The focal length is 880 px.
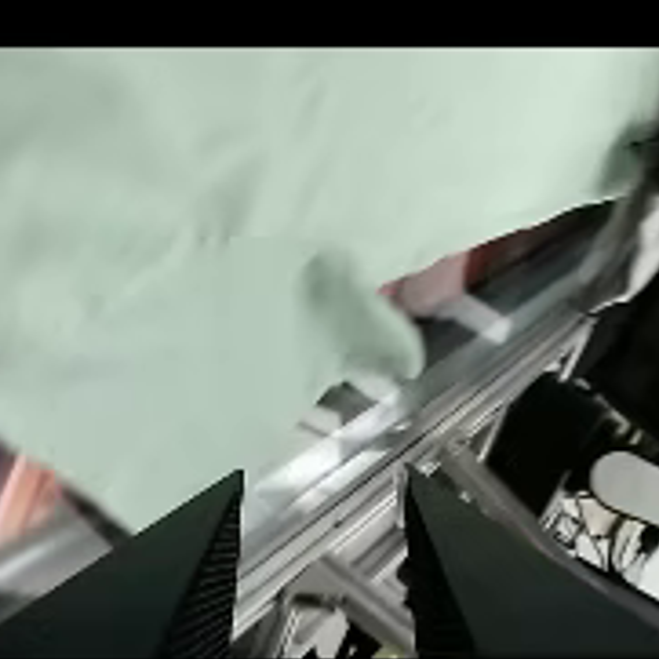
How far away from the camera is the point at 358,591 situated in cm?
53.8

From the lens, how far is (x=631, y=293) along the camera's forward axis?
998 millimetres

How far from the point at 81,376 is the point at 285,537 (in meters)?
0.279

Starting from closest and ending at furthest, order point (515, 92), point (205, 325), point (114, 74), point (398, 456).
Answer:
point (114, 74) < point (205, 325) < point (515, 92) < point (398, 456)

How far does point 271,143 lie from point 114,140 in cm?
7.4

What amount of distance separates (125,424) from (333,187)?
124mm

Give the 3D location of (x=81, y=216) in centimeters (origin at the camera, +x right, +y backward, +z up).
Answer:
(-6.9, -24.3, 3.1)

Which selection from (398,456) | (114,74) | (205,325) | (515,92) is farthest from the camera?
(398,456)

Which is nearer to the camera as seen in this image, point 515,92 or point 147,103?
point 147,103

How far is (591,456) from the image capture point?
0.795 meters

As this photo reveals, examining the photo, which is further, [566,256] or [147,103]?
[566,256]

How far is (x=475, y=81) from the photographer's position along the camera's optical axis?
1.367 feet

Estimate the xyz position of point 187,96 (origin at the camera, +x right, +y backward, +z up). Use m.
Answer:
(-0.041, -0.254, 0.067)

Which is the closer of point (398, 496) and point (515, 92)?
point (515, 92)

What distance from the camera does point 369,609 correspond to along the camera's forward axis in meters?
0.531

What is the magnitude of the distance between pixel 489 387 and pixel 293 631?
30.9cm

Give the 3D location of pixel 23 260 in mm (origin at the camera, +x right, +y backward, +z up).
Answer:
(-81, -233, 18)

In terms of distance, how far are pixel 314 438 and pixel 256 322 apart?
0.145 meters

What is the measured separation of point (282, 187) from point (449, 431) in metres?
0.419

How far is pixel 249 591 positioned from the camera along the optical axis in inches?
19.96

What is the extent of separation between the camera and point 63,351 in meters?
0.267

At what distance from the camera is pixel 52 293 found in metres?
0.249

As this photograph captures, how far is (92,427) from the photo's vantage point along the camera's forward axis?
0.983 feet
